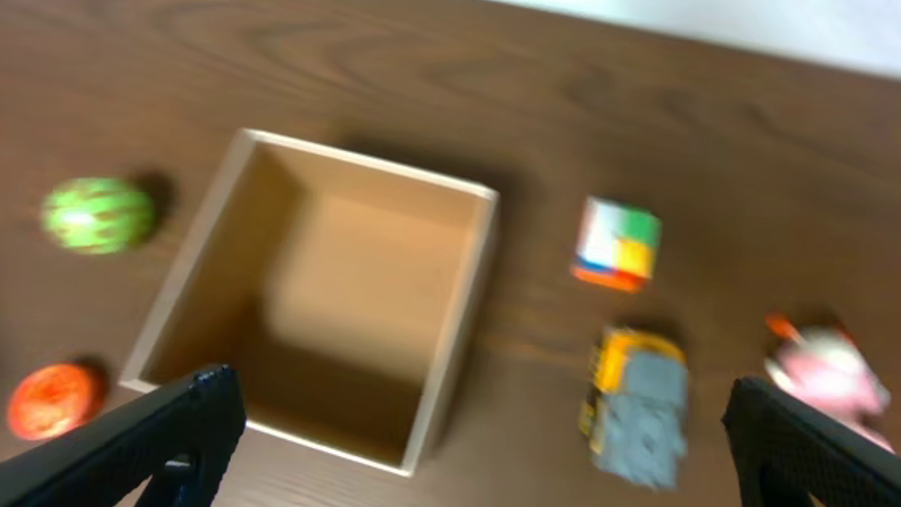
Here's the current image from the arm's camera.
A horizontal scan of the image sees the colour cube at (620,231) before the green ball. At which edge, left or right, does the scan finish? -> Left.
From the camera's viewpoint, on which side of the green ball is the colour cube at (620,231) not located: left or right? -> Left.
